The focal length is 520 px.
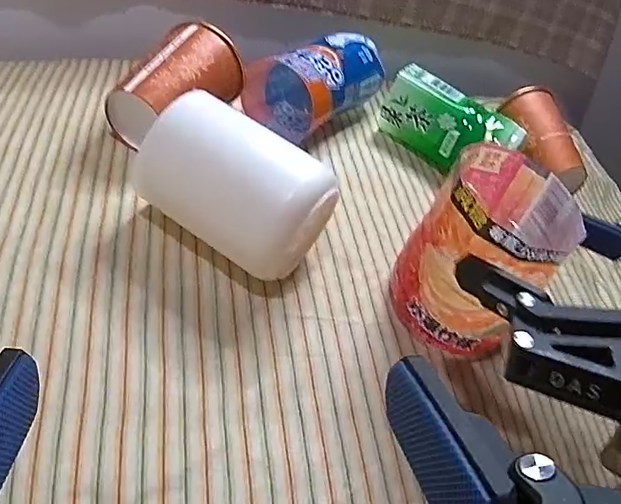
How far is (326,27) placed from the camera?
1.506 feet

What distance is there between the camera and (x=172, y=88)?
0.307 m

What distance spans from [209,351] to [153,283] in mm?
50

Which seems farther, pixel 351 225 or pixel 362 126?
pixel 362 126

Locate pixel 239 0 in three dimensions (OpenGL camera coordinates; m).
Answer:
(-0.056, 0.220, -0.415)

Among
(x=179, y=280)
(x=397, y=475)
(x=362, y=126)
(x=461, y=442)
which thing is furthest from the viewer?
(x=362, y=126)

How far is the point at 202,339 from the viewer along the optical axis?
0.838 feet

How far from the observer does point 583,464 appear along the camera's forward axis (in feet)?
0.884

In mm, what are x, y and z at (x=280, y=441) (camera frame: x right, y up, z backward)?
(-11, -88, -232)

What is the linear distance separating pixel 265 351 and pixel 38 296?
0.397ft

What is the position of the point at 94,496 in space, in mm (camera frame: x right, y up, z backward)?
(-85, -105, -186)

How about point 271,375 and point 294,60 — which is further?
point 294,60

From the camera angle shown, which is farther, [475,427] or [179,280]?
[179,280]

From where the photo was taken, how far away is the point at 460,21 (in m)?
0.485

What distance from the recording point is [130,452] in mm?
205

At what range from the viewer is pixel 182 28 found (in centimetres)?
33.5

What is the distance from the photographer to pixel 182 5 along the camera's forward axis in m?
0.412

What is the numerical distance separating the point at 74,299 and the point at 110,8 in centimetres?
28.6

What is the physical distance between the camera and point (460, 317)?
0.267 metres

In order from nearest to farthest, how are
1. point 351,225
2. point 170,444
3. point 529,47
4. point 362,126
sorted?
point 170,444, point 351,225, point 362,126, point 529,47

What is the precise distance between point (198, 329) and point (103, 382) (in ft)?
0.186

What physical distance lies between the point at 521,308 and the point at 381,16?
35.7 cm

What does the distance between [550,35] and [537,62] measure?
4.2 cm
